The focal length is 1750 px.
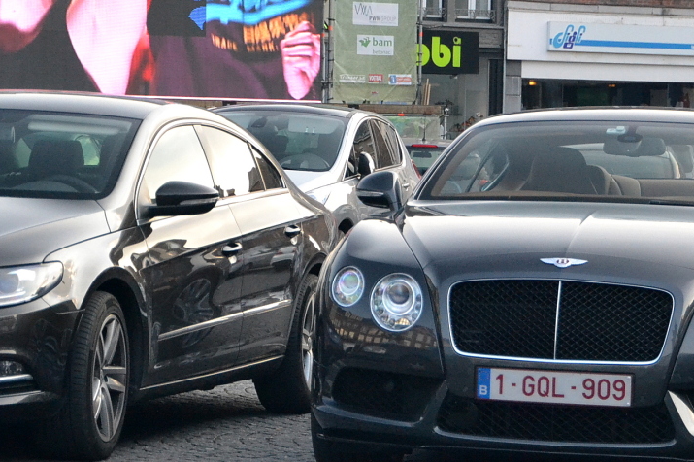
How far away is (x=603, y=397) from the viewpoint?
5996 millimetres

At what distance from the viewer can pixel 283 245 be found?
9002 millimetres

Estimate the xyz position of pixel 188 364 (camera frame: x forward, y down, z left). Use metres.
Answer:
(8.00, 0.61, 0.72)

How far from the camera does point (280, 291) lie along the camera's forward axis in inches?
352

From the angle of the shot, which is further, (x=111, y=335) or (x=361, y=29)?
(x=361, y=29)

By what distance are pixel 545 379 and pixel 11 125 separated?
3196 mm

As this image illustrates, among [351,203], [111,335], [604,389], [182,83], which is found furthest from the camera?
[182,83]

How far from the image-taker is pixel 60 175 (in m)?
7.81

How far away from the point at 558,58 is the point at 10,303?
37.5 metres

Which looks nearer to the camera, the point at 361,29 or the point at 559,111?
the point at 559,111

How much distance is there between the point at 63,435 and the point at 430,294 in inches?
68.5

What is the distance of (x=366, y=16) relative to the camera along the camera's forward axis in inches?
1516

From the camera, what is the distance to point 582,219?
264 inches

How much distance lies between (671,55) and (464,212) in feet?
125

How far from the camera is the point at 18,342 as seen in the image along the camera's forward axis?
6.76 m

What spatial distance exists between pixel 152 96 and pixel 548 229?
29.8 metres

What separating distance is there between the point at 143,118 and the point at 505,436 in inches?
112

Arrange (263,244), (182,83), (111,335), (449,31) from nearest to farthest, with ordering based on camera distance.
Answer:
(111,335)
(263,244)
(182,83)
(449,31)

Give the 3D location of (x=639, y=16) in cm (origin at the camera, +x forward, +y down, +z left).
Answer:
(4391, -537, -734)

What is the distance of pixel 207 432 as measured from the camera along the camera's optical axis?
8288 millimetres

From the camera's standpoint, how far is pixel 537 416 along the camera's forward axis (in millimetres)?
6143

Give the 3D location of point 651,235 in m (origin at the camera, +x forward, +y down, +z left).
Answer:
(6.44, 0.02, -1.13)
